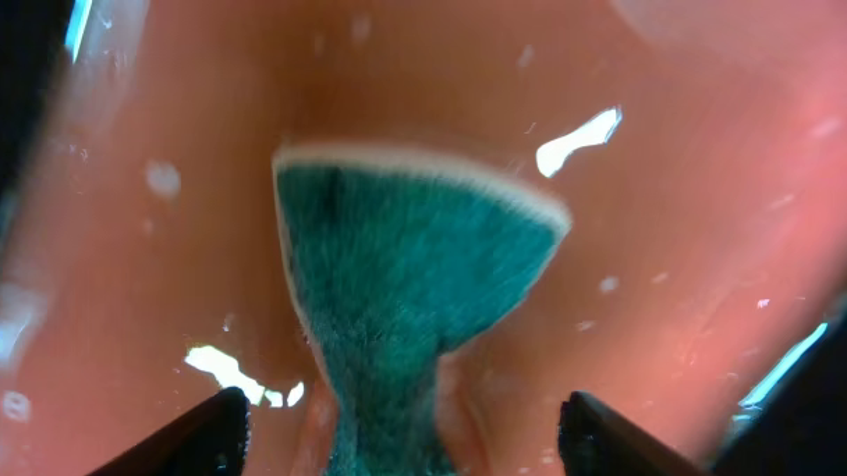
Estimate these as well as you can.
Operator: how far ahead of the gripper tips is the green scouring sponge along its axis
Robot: 12 mm
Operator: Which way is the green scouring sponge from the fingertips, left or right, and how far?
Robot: Right: 4 mm
